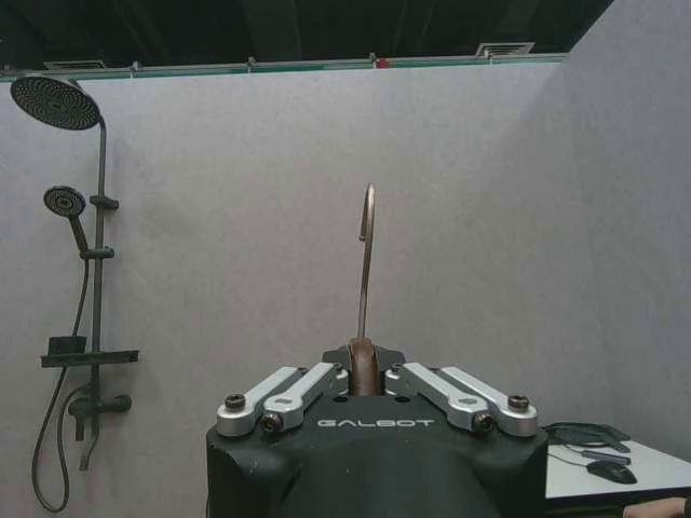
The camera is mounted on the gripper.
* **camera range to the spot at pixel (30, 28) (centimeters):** 339
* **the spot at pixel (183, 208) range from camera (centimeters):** 157
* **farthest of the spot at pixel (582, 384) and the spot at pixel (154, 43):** spot at pixel (154, 43)
